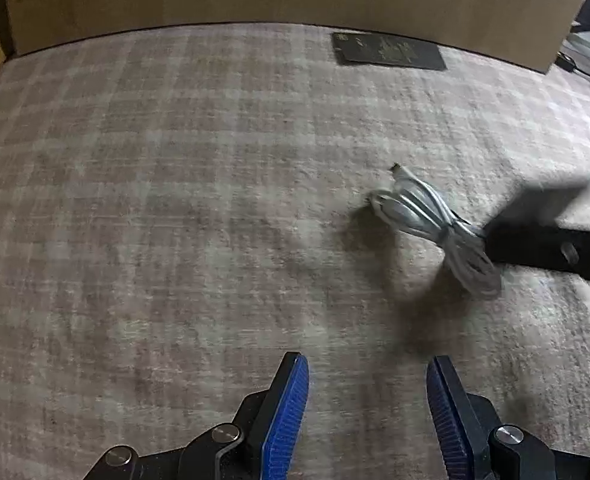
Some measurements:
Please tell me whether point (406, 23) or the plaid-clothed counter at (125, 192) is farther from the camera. point (406, 23)
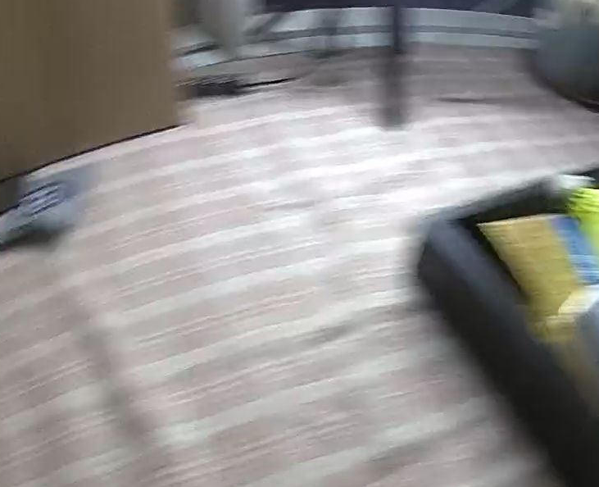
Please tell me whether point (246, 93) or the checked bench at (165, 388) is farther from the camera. point (246, 93)
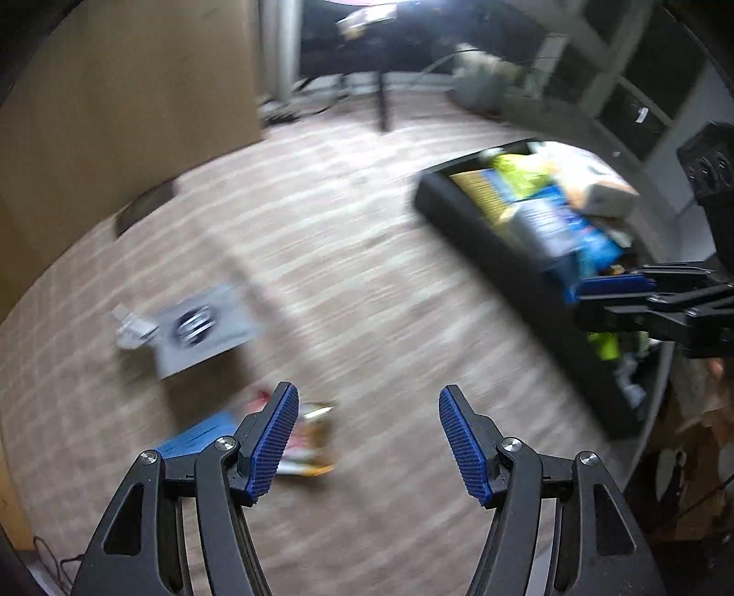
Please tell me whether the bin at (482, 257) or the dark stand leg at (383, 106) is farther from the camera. the dark stand leg
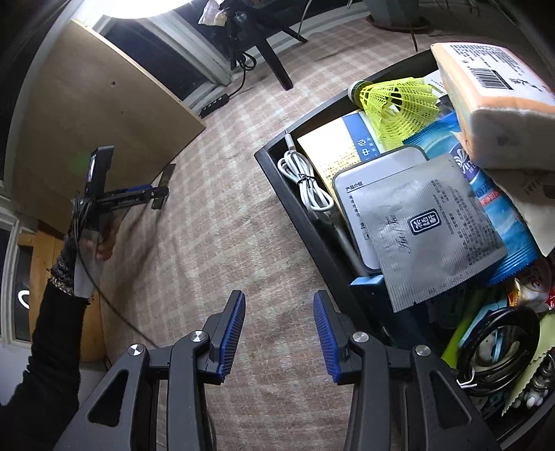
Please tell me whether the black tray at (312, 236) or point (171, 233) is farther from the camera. point (171, 233)
